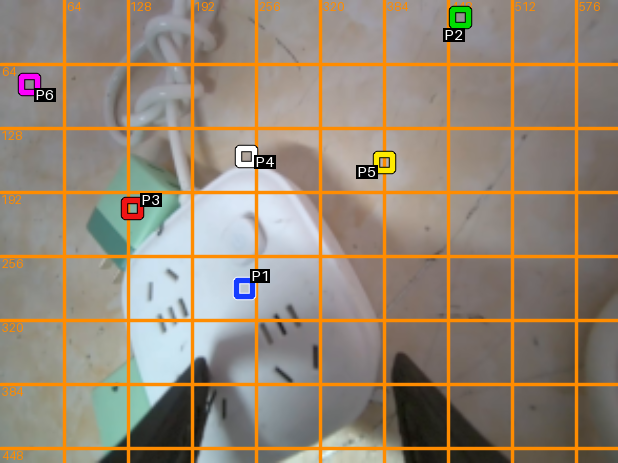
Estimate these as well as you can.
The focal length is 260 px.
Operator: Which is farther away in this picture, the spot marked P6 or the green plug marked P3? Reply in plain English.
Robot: The spot marked P6 lies farther out.
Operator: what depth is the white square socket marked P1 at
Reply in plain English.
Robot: Looks like 96 millimetres.
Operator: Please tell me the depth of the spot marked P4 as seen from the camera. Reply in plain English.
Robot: Roughly 137 millimetres.
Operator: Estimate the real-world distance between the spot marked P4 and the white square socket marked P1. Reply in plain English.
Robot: Straight line: 71 millimetres.
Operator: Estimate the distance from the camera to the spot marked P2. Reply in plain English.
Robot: Roughly 110 millimetres.
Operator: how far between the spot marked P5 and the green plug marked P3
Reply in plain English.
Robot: 123 millimetres
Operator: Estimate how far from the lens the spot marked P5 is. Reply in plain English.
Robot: 115 millimetres or so.
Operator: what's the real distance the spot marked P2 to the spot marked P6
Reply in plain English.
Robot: Looks like 318 millimetres.
